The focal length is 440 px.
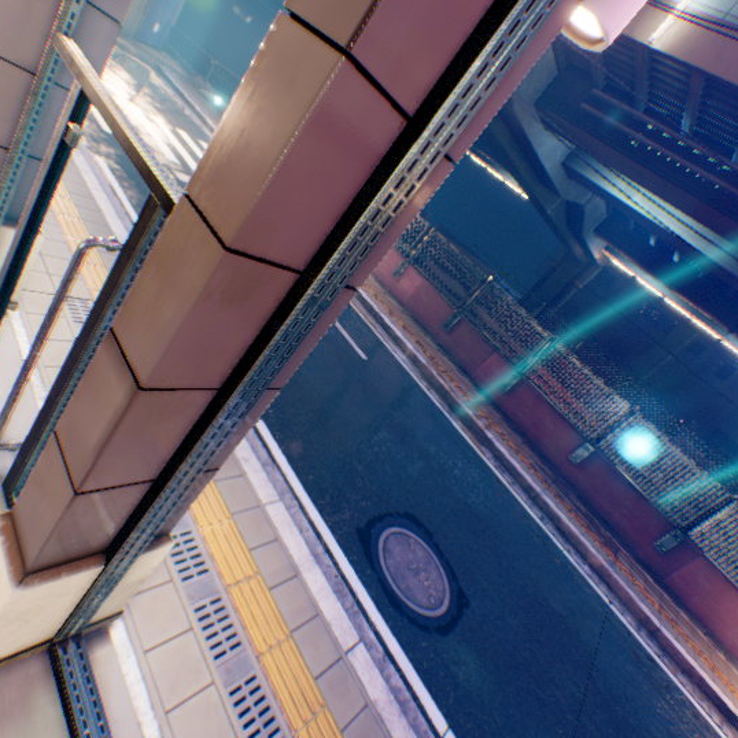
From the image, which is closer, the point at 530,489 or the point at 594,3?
the point at 594,3

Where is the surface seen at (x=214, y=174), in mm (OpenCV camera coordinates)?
(-450, -566, 1245)

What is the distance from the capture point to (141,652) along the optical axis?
266 cm

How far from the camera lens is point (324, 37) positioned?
1056mm

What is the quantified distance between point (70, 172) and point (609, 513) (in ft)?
40.0

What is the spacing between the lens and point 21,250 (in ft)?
9.45

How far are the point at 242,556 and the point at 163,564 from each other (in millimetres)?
635

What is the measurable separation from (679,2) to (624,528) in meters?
13.3

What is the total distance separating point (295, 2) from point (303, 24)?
0.06 m

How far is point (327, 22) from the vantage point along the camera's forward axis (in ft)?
3.38

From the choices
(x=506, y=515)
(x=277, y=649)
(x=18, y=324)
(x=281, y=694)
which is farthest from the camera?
(x=506, y=515)

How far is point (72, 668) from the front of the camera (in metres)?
2.33

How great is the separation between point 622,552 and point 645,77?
45.2ft

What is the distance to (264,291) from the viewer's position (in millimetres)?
1419

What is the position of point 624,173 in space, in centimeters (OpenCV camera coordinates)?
(943, -725, 1623)

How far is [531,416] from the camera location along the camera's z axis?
11034 millimetres

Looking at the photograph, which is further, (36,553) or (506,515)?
(506,515)

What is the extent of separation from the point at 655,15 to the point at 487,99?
15315 mm

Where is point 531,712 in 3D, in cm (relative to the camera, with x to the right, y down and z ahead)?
(167, 354, 471)

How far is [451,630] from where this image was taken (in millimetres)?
4835

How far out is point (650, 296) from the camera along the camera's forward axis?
46559 mm

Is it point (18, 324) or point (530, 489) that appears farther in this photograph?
point (530, 489)

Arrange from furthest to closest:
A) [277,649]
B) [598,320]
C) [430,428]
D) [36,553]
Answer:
[598,320] → [430,428] → [277,649] → [36,553]
